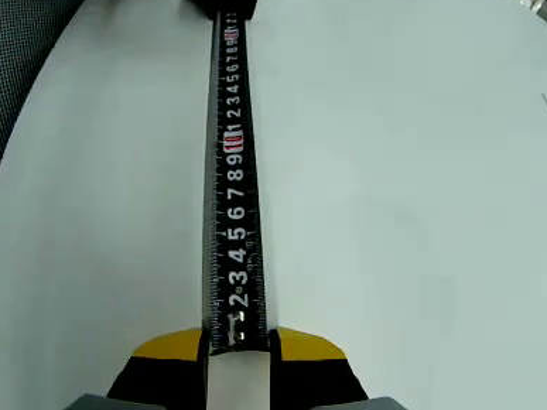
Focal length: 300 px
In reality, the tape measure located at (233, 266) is 24 mm wide.
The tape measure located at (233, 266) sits 118 mm from the camera.
